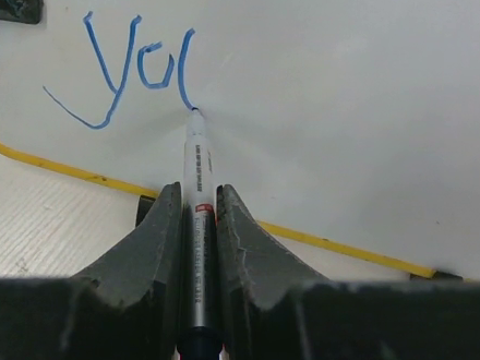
**What's the along-axis gap between the gripper tips and the white marker at column 196, row 169 (cm)? Return JSON.**
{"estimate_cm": 1.1}

